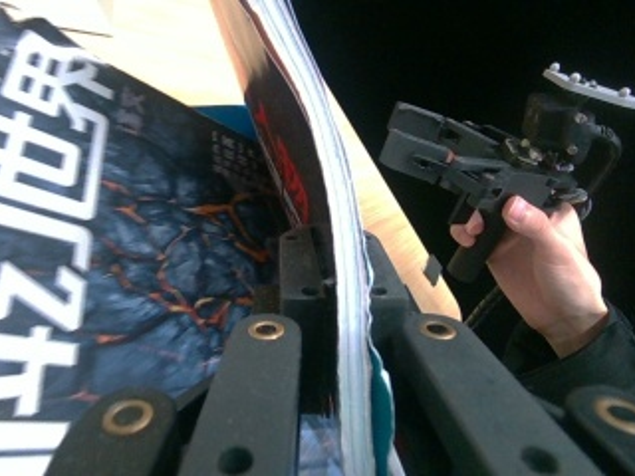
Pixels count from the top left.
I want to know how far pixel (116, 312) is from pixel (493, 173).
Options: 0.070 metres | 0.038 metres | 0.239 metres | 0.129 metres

0.239 metres

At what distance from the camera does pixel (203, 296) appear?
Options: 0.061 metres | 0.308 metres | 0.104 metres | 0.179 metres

0.179 metres

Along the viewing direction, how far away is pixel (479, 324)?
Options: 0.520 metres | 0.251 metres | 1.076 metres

0.520 metres

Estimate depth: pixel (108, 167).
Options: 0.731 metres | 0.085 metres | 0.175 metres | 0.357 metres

0.175 metres

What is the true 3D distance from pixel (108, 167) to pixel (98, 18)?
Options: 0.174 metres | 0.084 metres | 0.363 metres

0.174 metres

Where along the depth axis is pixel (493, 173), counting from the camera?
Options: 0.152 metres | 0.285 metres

0.285 metres

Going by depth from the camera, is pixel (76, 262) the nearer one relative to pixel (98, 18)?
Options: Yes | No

Yes

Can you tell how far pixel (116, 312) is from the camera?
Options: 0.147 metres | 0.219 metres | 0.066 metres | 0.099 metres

0.147 metres

